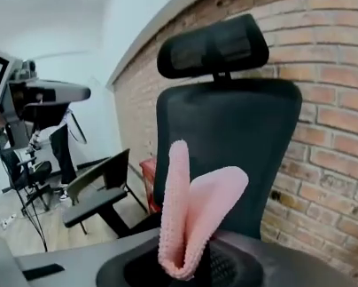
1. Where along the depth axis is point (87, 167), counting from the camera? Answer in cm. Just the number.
243
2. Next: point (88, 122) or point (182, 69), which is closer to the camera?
point (182, 69)
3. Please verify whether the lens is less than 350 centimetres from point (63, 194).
yes
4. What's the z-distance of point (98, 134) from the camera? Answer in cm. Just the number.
248
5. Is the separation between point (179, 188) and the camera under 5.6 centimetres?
no
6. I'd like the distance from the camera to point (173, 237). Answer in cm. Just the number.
7
